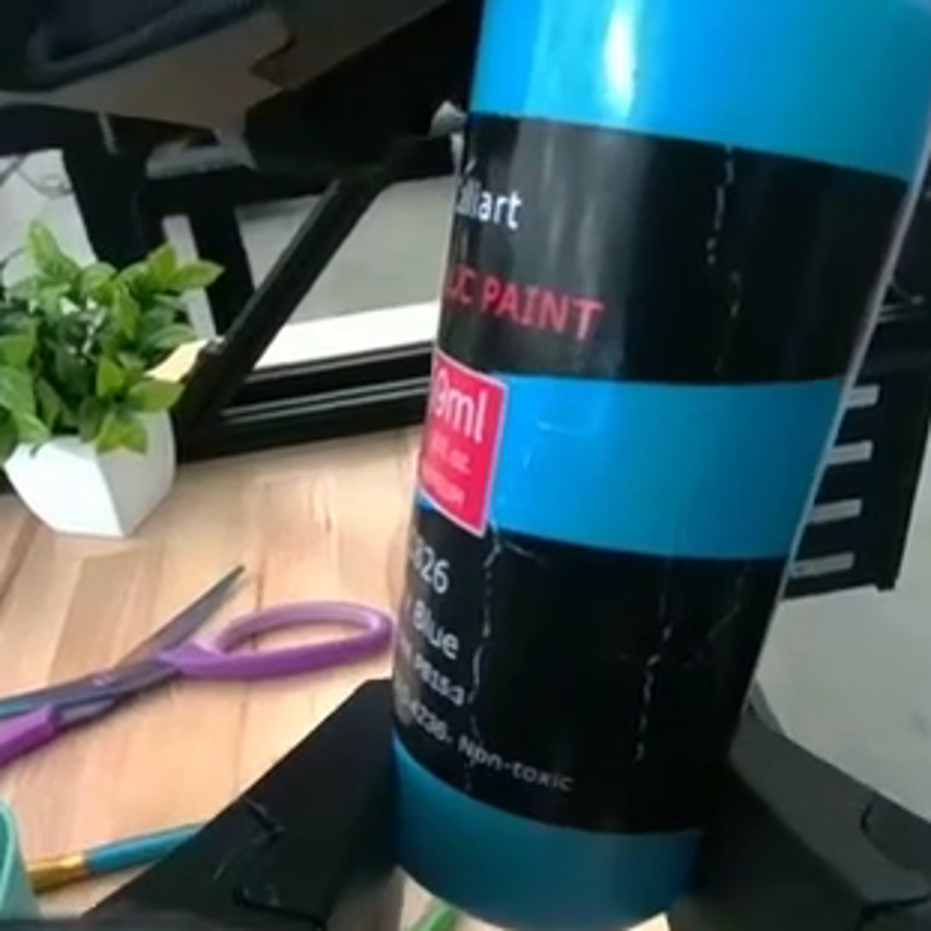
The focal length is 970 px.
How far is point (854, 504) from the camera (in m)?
0.64
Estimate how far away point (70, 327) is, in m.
0.44
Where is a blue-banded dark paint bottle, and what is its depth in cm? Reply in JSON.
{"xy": [701, 133], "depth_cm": 6.2}
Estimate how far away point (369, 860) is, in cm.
7.4
